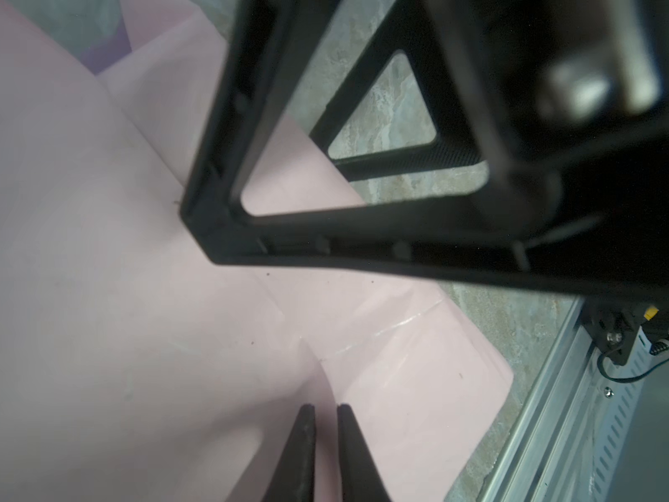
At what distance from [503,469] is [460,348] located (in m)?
0.183

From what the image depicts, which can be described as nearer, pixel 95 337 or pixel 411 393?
pixel 95 337

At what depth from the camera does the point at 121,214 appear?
0.267 feet

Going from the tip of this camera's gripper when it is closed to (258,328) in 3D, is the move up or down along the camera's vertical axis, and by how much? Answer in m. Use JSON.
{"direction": "up", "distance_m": 0.027}

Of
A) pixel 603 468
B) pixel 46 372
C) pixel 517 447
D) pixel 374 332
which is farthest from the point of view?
pixel 603 468

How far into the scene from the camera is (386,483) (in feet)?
0.349

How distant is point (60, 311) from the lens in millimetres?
74

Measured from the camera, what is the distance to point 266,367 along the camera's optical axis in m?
0.097

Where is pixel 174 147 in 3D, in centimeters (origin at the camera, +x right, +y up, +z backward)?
(-5.1, 3.1, -8.9)

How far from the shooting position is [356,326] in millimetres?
107

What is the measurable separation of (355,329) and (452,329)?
4.3 centimetres

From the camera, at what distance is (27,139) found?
7.6cm

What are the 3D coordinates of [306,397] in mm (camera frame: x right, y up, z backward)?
(-10, -49, -100)

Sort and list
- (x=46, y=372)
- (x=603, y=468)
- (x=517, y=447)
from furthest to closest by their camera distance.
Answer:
(x=603, y=468)
(x=517, y=447)
(x=46, y=372)

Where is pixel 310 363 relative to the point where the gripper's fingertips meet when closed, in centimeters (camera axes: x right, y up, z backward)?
(-0.7, 1.3, -0.8)

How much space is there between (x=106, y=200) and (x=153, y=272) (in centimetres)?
2.3

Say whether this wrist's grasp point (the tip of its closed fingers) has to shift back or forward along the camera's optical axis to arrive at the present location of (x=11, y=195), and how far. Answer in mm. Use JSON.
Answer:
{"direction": "back", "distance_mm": 21}

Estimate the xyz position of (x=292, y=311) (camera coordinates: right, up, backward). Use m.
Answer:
(-0.015, -0.021, -0.102)

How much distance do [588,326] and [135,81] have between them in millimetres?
390

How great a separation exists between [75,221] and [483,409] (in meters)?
0.161

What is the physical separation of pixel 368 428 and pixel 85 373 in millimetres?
92

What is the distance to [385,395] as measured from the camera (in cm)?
10.8

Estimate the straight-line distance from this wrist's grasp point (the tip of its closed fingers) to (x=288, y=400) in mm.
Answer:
15

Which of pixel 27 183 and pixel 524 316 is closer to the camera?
pixel 27 183

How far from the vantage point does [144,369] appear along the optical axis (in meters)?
0.081

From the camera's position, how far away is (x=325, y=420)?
0.098m
